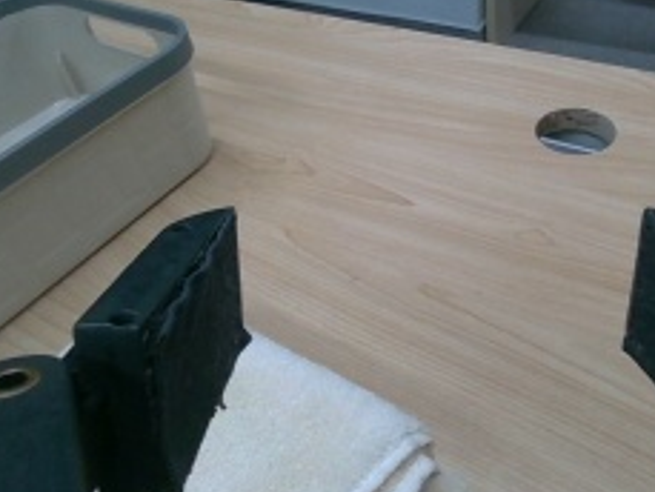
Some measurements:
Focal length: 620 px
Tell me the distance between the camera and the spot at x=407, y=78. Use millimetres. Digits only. 455
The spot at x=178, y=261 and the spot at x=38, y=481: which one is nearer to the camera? spot at x=38, y=481
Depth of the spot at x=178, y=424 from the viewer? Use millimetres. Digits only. 76
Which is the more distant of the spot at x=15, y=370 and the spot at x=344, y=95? spot at x=344, y=95
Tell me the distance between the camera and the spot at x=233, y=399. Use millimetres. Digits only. 231
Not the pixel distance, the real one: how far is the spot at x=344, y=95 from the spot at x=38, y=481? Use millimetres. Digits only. 421
